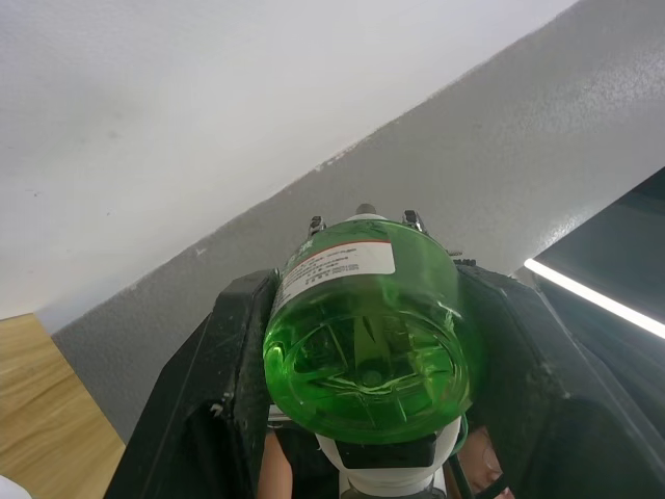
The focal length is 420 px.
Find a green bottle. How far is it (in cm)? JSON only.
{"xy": [372, 350], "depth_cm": 7.3}
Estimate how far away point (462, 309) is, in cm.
7.3
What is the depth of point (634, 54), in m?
0.706
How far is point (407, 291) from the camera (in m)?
0.069
